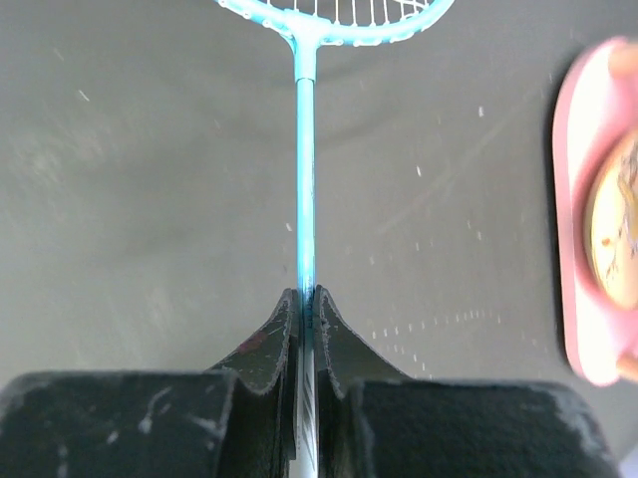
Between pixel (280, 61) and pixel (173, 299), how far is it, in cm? Measured in 3D, the distance from pixel (173, 299) to pixel (280, 61) is 16.8 cm.
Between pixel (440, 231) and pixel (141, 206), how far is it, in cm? Measured in 3D, the distance from pixel (141, 206) to pixel (440, 231) is 24.2 cm.
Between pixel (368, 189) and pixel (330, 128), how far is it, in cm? Measured in 3D, the distance from pixel (330, 128) to pixel (368, 189) is 5.5 cm.
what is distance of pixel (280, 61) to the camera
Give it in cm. Pixel (280, 61) sits 25.5 cm from the camera.
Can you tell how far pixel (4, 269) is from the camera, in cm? The distance from the camera to pixel (4, 269) is 20.2 cm.
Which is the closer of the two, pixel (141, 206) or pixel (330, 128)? Between pixel (141, 206) and pixel (330, 128), the one closer to the camera is pixel (141, 206).
